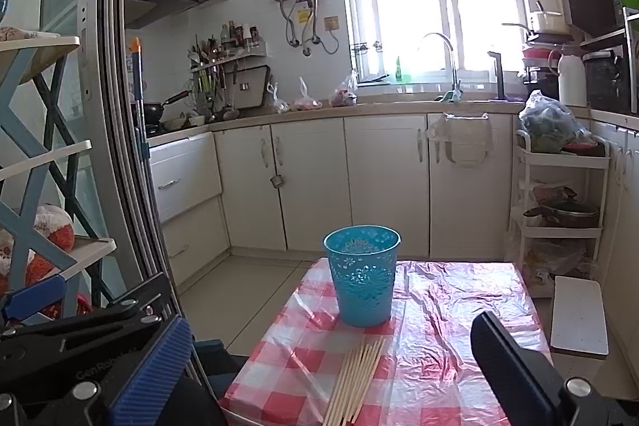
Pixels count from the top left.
The red-and-white checked cloth @ (431,398) is at a depth of 422mm.
To fit around the blue perforated cup @ (363,292), the fingers should spread 110mm.
The overall length of the blue perforated cup @ (363,292) works out to 189mm.
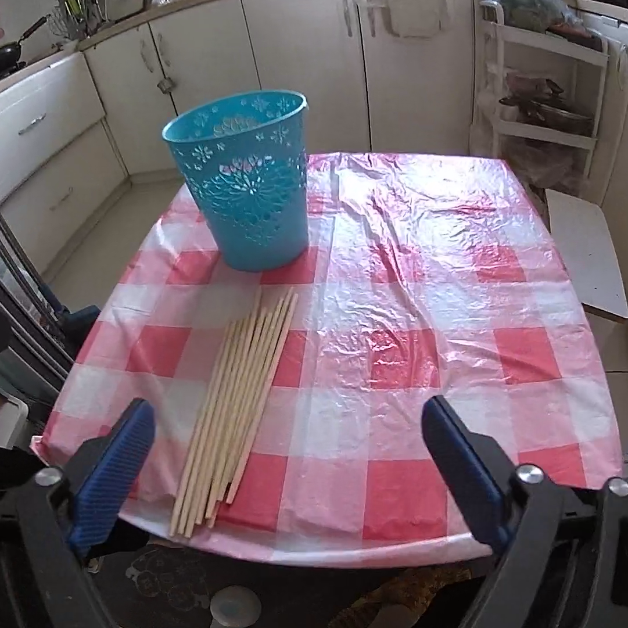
The blue perforated cup @ (237,149) is at a depth of 256mm.
